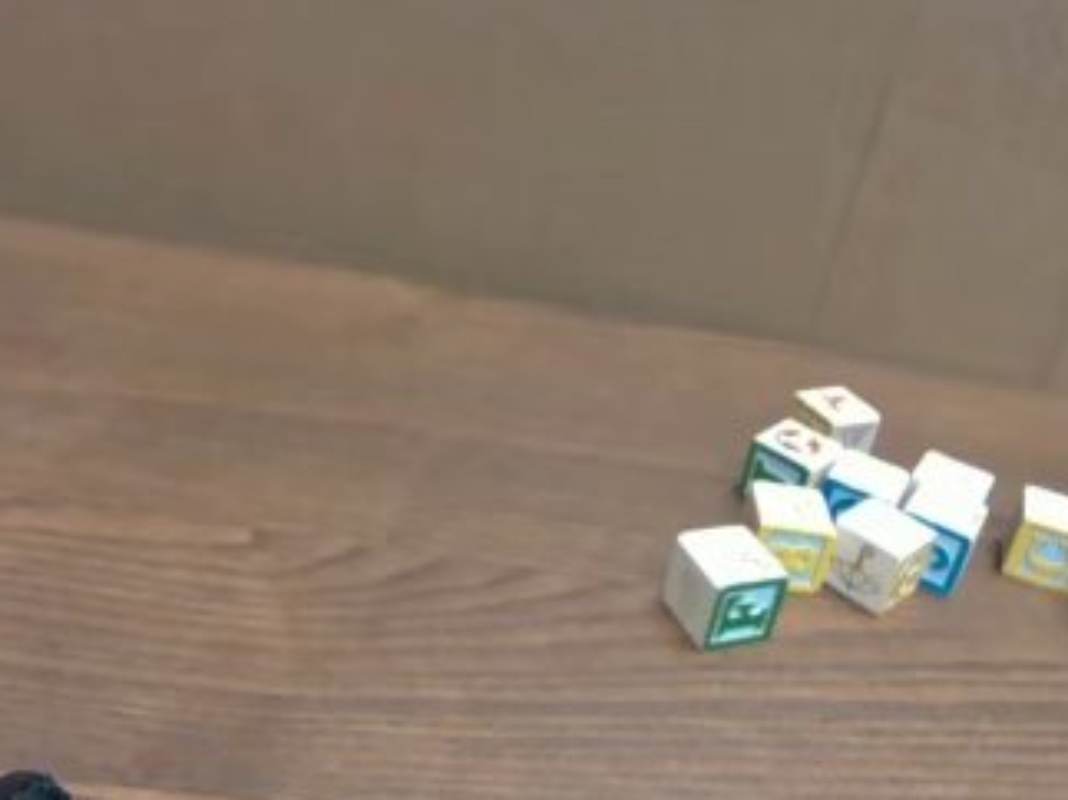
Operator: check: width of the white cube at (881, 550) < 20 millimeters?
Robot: no
